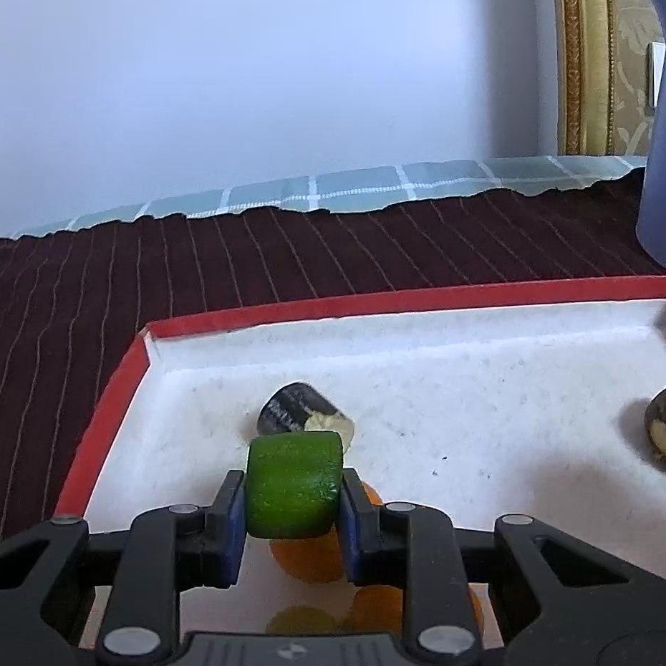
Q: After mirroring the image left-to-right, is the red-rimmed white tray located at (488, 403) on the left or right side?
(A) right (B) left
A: (B)
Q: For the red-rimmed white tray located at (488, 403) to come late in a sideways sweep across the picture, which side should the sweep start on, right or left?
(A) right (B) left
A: (B)
